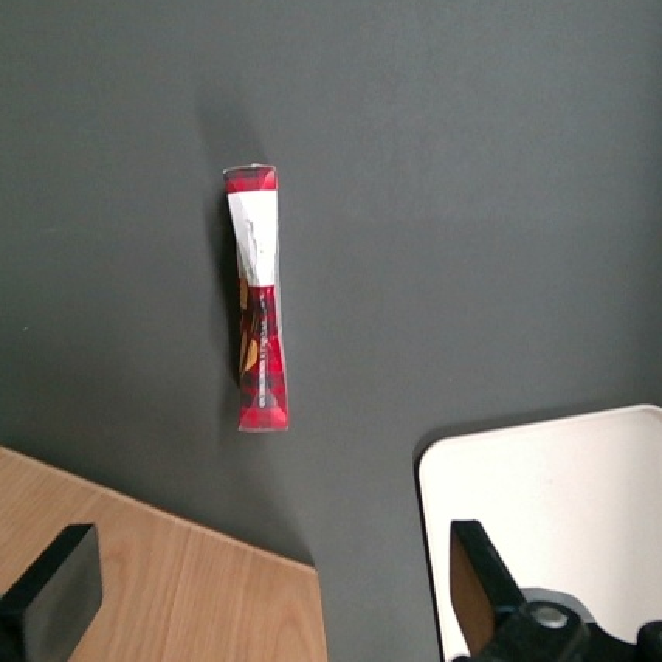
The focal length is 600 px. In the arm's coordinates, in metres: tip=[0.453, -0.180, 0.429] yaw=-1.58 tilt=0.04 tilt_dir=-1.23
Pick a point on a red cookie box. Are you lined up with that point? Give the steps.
Red cookie box: pixel (258, 315)
Spot straight below the gripper: (283, 323)
Error right in the picture ≈ -0.018 m
Error up in the picture ≈ 0.020 m
Picture right, in the arm's axes = (cos(yaw), sin(yaw)) = (cos(-1.58), sin(-1.58)) = (-0.009, -1.000)
Picture up, in the arm's axes = (-sin(yaw), cos(yaw)) = (1.000, -0.009)
Move = error right * picture right + error up * picture up = -0.018 * (-0.009, -1.000) + 0.020 * (1.000, -0.009) = (0.020, 0.018) m
Target = tip + move = (0.453, -0.180) + (0.020, 0.018) = (0.473, -0.162) m
Distance to move = sqrt(0.020^2 + 0.018^2) = 0.027 m
Lined up (within 0.02 m)? 0.027 >= 0.02, so no
